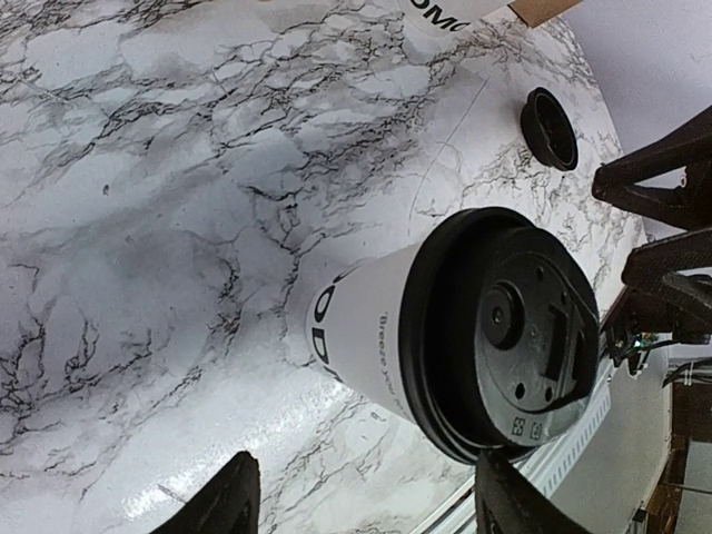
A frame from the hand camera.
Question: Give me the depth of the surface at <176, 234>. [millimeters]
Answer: 168 mm

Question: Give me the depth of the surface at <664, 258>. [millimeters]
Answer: 96 mm

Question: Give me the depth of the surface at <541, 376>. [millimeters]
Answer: 106 mm

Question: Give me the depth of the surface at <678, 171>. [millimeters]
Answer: 452 mm

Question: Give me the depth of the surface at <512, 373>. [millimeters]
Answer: 99 mm

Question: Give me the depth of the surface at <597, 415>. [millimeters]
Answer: 379 mm

